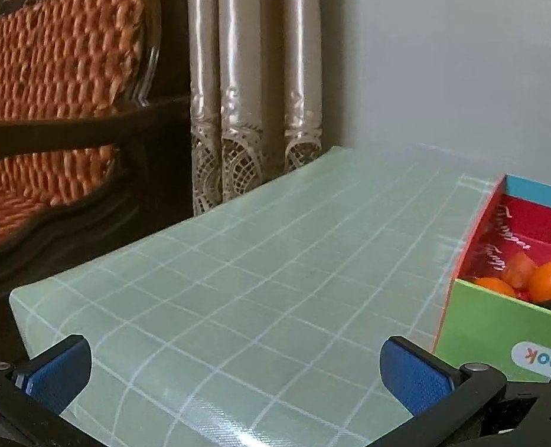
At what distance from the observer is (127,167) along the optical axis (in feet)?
2.435

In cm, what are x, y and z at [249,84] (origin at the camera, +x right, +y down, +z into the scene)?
(-3.6, -20.9, 63.7)

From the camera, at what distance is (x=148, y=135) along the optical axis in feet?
2.291

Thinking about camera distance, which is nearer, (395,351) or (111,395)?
(395,351)

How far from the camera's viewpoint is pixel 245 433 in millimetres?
185

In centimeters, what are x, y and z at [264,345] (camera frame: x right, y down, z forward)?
(-0.6, 6.9, 24.4)

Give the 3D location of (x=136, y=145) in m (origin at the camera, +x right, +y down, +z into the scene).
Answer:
(-0.233, -0.133, 0.713)

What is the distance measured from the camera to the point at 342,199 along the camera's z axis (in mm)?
465

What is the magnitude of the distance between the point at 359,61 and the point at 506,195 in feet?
1.257

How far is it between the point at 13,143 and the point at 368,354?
19.29 inches

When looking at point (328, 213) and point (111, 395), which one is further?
point (328, 213)

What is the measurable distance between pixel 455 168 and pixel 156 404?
1.889 ft

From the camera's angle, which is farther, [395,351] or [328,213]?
[328,213]

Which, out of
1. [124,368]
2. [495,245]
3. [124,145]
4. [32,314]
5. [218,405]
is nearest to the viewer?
[218,405]

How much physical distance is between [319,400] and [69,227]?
0.583 meters

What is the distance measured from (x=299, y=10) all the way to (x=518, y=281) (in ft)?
1.664

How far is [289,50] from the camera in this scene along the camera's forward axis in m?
0.650

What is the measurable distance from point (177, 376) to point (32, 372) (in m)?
0.135

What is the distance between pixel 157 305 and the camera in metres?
0.277

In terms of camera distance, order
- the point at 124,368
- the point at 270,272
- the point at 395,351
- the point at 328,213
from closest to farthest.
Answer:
1. the point at 395,351
2. the point at 124,368
3. the point at 270,272
4. the point at 328,213

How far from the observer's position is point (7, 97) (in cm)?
101.9

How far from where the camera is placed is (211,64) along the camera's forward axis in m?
0.633

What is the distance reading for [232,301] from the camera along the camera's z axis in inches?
11.27
